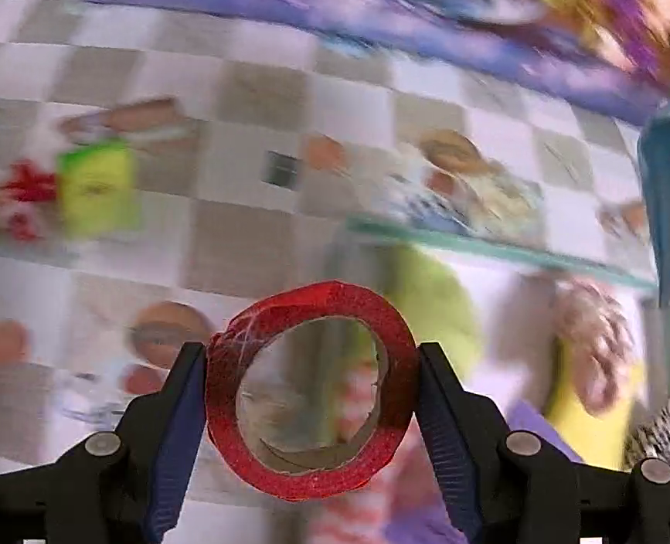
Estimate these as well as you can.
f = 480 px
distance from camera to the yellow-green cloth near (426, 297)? 10.5 inches
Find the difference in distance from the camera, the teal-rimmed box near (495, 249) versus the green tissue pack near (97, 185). 1.9 inches
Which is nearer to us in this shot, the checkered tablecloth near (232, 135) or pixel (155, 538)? pixel (155, 538)
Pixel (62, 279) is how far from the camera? 10.1 inches
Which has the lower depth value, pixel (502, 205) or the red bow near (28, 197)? the red bow near (28, 197)
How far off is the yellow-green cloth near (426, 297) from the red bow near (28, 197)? 9.8 inches
